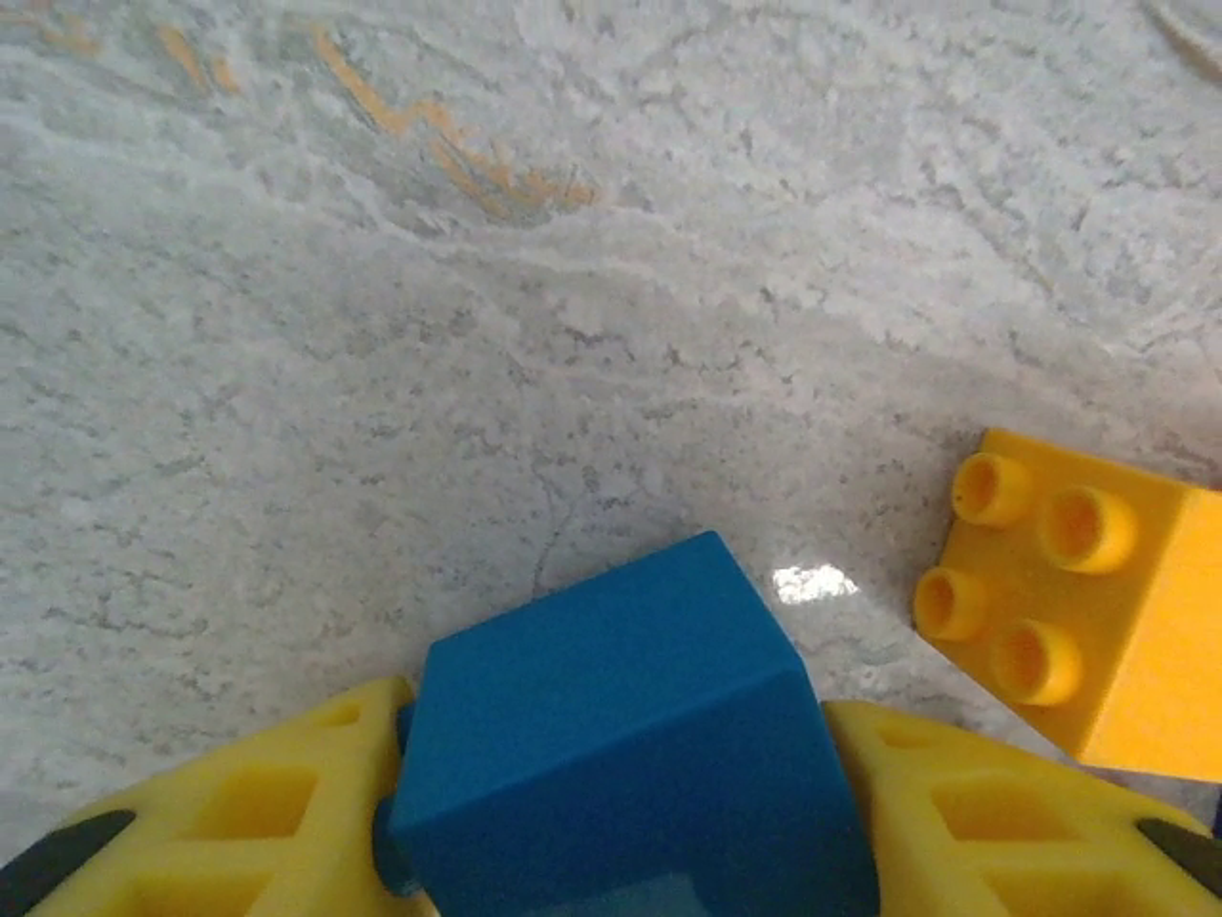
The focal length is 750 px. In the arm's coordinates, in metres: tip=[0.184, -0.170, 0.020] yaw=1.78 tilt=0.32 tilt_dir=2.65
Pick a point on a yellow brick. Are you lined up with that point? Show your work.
Yellow brick: pixel (1072, 593)
Spot straight below the gripper: (630, 741)
Gap right in the picture ≈ 0.048 m
Gap up in the picture ≈ 0.022 m
Picture right, in the arm's axes = (cos(yaw), sin(yaw)) = (cos(1.78), sin(1.78)) = (-0.208, 0.978)
Picture up, in the arm's axes = (-sin(yaw), cos(yaw)) = (-0.978, -0.208)
Move = gap right · picture right + gap up · picture up = 0.048 · (-0.208, 0.978) + 0.022 · (-0.978, -0.208) = (-0.032, 0.042) m
Target = tip + move = (0.184, -0.170) + (-0.032, 0.042) = (0.152, -0.128) m
Length of the move = √((-0.032)² + 0.042²) = 0.053 m
Lined up (within 0.02 m)? 0.053 ≥ 0.02, so no
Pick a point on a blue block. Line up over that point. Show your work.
Blue block: pixel (617, 736)
Spot straight below the gripper: (630, 741)
Gap right in the picture ≈ -0.007 m
Gap up in the picture ≈ 0.017 m
Picture right, in the arm's axes = (cos(yaw), sin(yaw)) = (cos(1.78), sin(1.78)) = (-0.208, 0.978)
Picture up, in the arm's axes = (-sin(yaw), cos(yaw)) = (-0.978, -0.208)
Move = gap right · picture right + gap up · picture up = -0.007 · (-0.208, 0.978) + 0.017 · (-0.978, -0.208) = (-0.015, -0.010) m
Target = tip + move = (0.184, -0.170) + (-0.015, -0.010) = (0.169, -0.180) m
Length of the move = √((-0.015)² + (-0.010)²) = 0.018 m
Lined up to begin with (within 0.02 m)? 0.018 < 0.02, so yes
